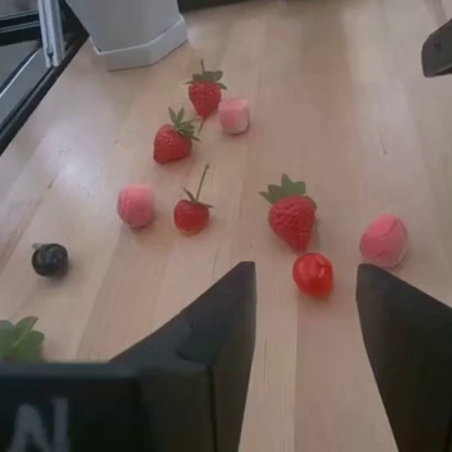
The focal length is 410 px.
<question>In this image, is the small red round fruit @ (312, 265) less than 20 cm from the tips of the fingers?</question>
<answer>Yep.</answer>
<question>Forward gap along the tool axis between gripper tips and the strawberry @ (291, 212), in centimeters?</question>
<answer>15.8 cm.</answer>
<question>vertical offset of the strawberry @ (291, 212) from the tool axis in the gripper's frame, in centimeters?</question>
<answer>Down: 3.1 cm.</answer>
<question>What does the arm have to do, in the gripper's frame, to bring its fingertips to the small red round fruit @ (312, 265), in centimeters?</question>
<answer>Right: 1.5 cm; down: 5.3 cm; forward: 12.5 cm.</answer>
